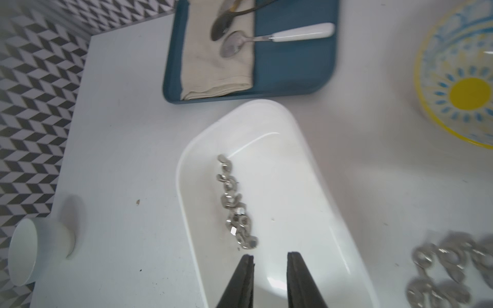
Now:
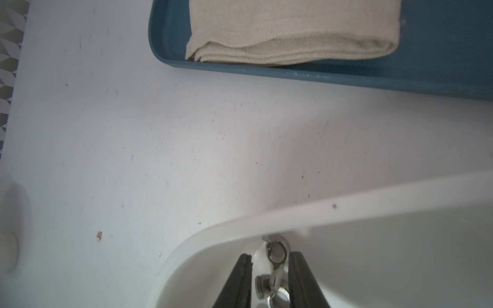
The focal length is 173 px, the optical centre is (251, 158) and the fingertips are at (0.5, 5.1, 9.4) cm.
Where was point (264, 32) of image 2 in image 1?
[210, 85]
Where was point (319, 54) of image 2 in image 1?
[230, 90]
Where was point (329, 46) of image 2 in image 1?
[233, 87]
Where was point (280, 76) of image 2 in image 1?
[219, 100]
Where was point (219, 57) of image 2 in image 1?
[195, 97]
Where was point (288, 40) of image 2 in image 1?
[219, 87]
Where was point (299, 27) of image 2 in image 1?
[221, 83]
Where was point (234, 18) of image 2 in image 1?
[199, 81]
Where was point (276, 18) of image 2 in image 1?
[213, 80]
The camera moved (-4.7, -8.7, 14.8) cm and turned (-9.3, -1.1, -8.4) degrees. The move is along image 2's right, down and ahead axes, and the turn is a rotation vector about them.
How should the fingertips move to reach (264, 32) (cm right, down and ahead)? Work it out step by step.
Match in image 1: (210, 85)
Lens distortion: small
Corrected for the turn = (210, 85) rotated by (9.3, 1.1, 8.4) degrees = (224, 44)
Parallax in x = 224 - 264 = -40 px
Pixels from centre = 224 - 251 = -27 px
Depth = (focal length * move right - pixels from centre * move ahead) / parallax = (173 * (-4.7) - (-27) * 14.8) / (-40) = (-813.1 - (-399.6)) / (-40) = -413.5 / (-40) = 10.3 cm
Right of the camera ~ 0.8 cm
Down from the camera ~ -7.0 cm
Offset = (right, down, depth) - fingertips = (0.8, -7.0, 10.3) - (0.5, 5.1, 9.4) = (0.3, -12.1, 0.9) cm
Between the fingers? no
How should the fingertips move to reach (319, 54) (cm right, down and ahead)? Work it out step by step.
Match in image 1: (230, 90)
Lens distortion: small
Corrected for the turn = (230, 90) rotated by (9.3, 1.1, 8.4) degrees = (245, 53)
Parallax in x = 245 - 319 = -74 px
Pixels from centre = 245 - 251 = -6 px
Depth = (focal length * move right - pixels from centre * move ahead) / parallax = (173 * (-4.7) - (-6) * 14.8) / (-74) = (-813.1 - (-88.8)) / (-74) = -724.3 / (-74) = 9.8 cm
Right of the camera ~ 3.8 cm
Down from the camera ~ -5.5 cm
Offset = (right, down, depth) - fingertips = (3.8, -5.5, 9.8) - (0.5, 5.1, 9.4) = (3.3, -10.6, 0.4) cm
Between the fingers? no
